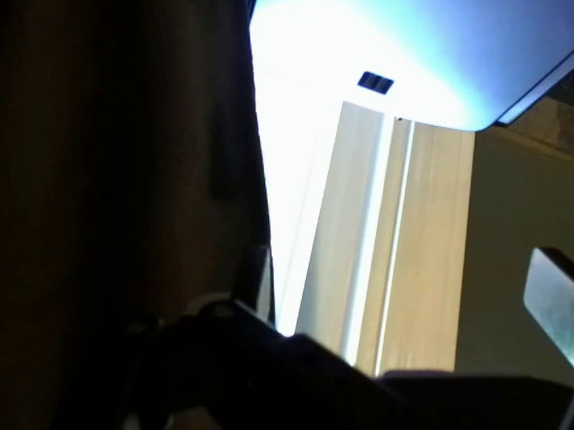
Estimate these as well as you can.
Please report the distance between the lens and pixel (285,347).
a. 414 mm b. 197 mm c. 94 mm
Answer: c.
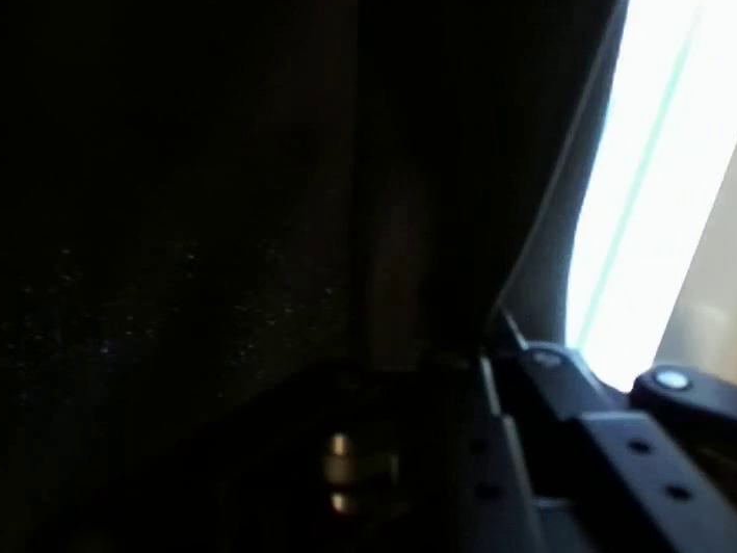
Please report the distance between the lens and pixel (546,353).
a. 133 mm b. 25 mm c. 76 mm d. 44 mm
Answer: a.
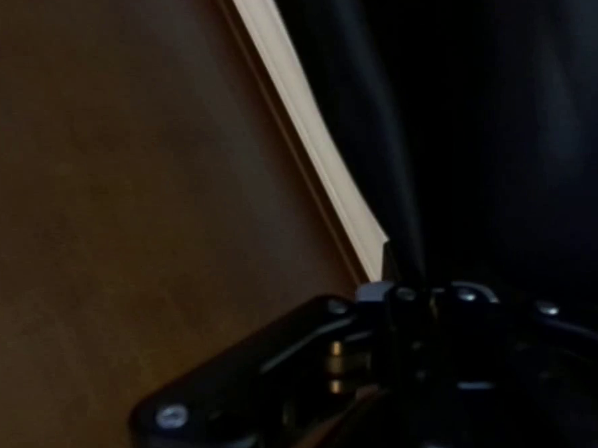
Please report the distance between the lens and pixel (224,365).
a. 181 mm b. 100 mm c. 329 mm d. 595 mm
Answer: b.
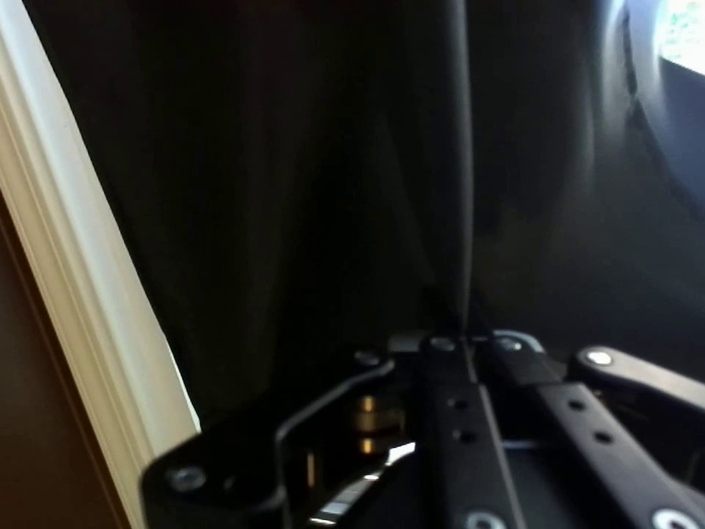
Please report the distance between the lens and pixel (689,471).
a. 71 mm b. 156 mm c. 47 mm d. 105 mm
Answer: d.
